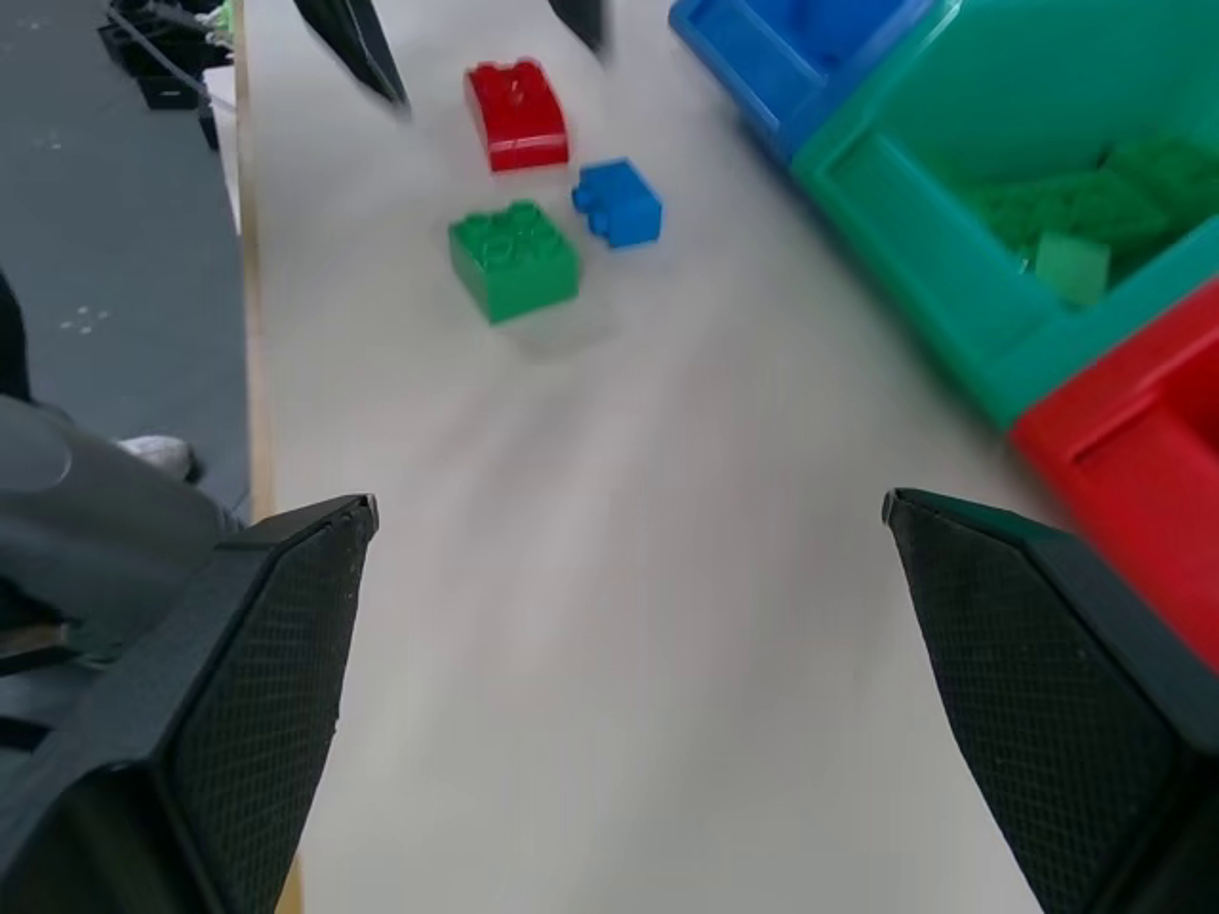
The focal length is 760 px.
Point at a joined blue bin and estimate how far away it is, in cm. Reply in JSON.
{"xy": [789, 58], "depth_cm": 26.4}
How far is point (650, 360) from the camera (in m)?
0.235
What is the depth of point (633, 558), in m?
0.189
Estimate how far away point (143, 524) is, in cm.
39.3
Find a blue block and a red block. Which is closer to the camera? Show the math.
Blue block: pixel (612, 195), depth ≈ 26.6 cm
Red block: pixel (515, 105), depth ≈ 29.9 cm
Depths: 26.6 < 29.9
Closer to the camera: blue block
